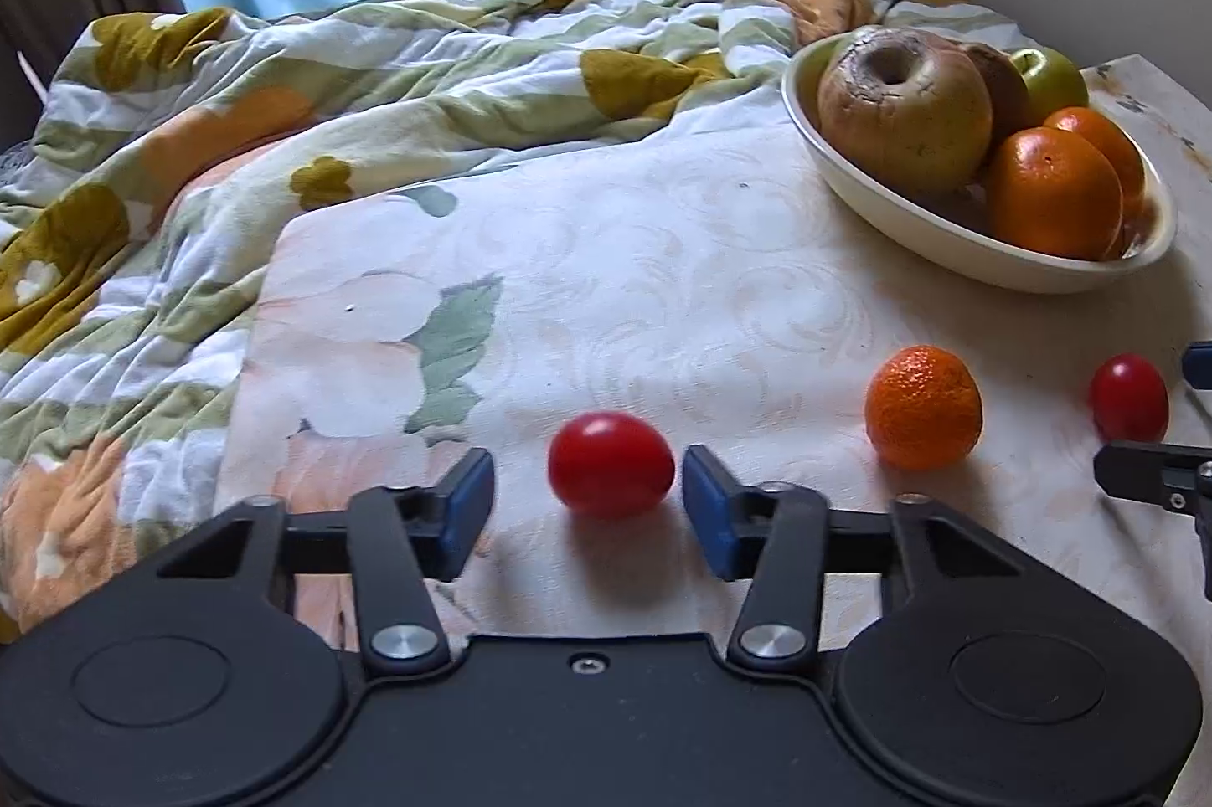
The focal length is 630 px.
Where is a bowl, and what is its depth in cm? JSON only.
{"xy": [964, 237], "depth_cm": 17.1}
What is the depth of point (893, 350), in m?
0.186
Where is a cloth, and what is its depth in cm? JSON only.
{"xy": [672, 271], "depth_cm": 22.0}
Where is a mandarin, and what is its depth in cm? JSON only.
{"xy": [923, 408], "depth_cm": 14.2}
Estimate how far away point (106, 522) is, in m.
0.365
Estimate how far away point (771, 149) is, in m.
0.267
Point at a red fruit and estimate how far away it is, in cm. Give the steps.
Location: (612, 464)
Edges: (611, 411), (611, 519)
Size in the image = 519 - 411 = 108 px
True size: about 2.7 cm
Distance from the camera = focal length * true size / size in the image = 630 * 2.7 / 108 = 15.8 cm
